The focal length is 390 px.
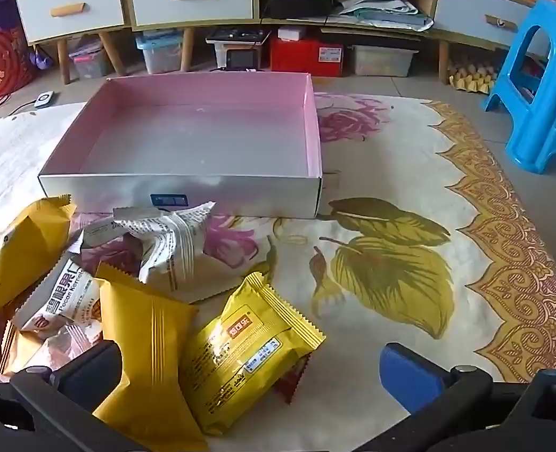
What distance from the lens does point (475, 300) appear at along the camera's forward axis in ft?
0.937

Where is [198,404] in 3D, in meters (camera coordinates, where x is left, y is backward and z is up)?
(0.044, -0.206, -0.101)

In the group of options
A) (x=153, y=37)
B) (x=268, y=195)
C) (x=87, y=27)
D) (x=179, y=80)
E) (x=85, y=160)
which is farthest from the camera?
(x=153, y=37)

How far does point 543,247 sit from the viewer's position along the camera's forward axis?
1.077 feet

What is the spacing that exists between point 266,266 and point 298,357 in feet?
0.353

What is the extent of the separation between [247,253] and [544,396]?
0.258 metres

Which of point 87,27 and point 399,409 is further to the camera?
point 87,27

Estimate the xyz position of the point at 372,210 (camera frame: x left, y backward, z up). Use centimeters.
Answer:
(-8.5, -34.9, 1.5)

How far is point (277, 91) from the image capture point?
45.4cm

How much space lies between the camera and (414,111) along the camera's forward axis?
1.573 ft

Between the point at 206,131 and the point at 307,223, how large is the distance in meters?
0.168

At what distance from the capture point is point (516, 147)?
96.0 cm

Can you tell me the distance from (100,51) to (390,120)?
3.627 ft

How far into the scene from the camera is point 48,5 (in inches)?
37.21

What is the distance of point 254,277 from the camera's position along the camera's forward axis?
0.243 m

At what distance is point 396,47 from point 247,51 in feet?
1.651

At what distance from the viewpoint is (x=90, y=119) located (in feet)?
1.311

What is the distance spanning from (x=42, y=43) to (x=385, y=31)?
3.626ft

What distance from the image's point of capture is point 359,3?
40.99 inches

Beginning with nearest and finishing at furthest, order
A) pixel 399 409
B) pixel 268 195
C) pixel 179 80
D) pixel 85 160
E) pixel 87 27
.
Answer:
pixel 399 409 → pixel 268 195 → pixel 85 160 → pixel 179 80 → pixel 87 27

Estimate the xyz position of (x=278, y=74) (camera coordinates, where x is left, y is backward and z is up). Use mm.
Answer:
(-2, -440, 177)

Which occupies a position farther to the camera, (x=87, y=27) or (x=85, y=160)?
(x=87, y=27)

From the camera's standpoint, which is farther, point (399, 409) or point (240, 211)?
point (240, 211)
